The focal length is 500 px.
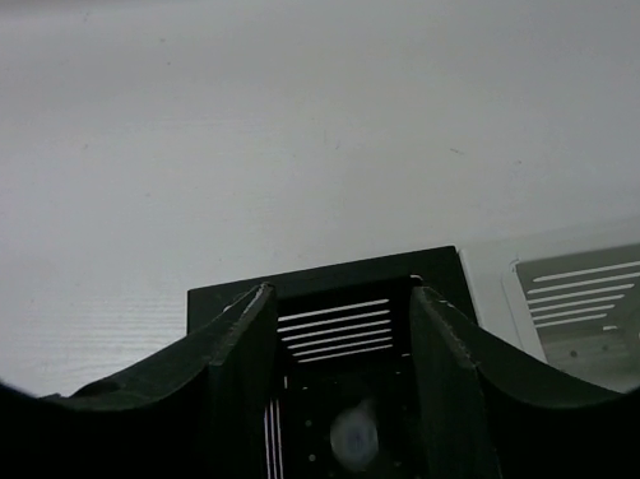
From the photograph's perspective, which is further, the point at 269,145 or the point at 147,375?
the point at 269,145

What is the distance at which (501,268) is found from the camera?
185 mm

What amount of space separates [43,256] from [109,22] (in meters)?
0.260

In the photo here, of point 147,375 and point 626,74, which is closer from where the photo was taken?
point 147,375

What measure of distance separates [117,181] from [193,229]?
84mm

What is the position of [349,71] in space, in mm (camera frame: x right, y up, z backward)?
(25, 142, -420)

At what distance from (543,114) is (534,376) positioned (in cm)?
34.3

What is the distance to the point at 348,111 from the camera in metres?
0.400

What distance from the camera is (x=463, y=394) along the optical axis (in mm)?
73

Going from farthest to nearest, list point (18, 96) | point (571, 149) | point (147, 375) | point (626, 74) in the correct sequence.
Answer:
point (18, 96), point (626, 74), point (571, 149), point (147, 375)

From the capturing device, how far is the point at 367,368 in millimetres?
262

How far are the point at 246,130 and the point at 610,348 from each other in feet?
0.973

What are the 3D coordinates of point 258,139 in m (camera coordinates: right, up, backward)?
(-0.049, 0.079, -0.400)

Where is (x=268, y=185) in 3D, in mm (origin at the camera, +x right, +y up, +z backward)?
(-38, 41, -378)

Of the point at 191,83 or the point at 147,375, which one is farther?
the point at 191,83

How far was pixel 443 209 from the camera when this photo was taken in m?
0.345

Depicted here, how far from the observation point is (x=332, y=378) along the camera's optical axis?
10.29 inches

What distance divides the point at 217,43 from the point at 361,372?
13.37 inches

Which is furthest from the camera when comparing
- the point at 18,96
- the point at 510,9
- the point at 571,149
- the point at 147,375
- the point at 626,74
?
the point at 18,96

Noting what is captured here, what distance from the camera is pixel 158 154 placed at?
408 millimetres

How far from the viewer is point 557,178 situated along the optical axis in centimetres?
34.3

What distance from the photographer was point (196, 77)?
0.445m

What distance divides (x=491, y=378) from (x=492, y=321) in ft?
0.349
